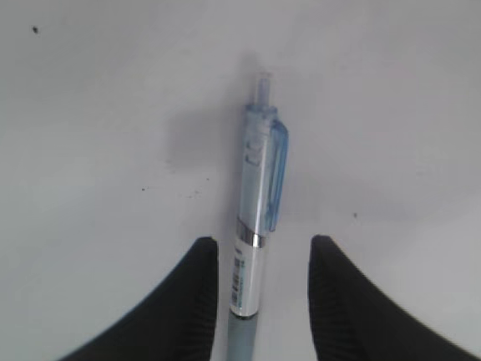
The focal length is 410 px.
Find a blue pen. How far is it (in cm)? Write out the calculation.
Pixel: (257, 214)
Edges: (236, 222), (275, 225)
Span in pixels = sqrt((275 - 236)^2 + (225 - 222)^2) = 39 px
Actual span ≈ 1.5 cm
Distance = focal length * actual span / span in pixels = 410 * 1.5 / 39 = 15.8 cm
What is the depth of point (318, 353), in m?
0.107
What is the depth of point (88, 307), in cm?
17.5
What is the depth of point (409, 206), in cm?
15.3
